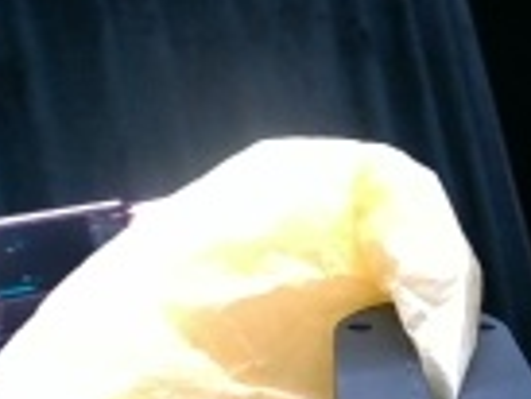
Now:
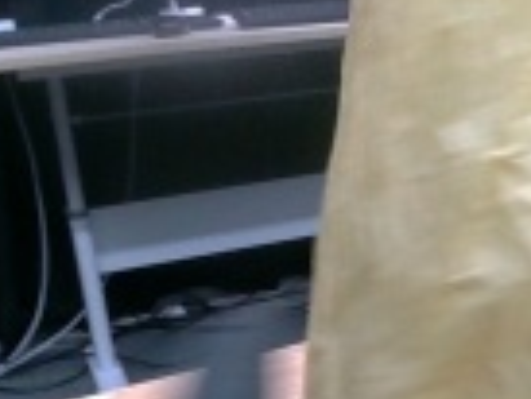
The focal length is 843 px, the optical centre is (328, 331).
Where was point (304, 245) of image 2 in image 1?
out of view
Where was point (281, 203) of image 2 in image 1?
out of view
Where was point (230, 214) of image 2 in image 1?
out of view
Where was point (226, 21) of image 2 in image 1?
out of view
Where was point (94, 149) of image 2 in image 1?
out of view
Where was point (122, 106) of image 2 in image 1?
out of view
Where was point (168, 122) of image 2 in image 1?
out of view
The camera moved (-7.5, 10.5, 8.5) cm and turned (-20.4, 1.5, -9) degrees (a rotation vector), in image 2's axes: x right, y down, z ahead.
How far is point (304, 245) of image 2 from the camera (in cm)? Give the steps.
Same point in image 1: out of view, so can't triangulate
Depth by eye ≈ 223.1 cm
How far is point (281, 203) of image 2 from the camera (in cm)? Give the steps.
Same point in image 1: out of view, so can't triangulate
Depth by eye ≈ 192.7 cm
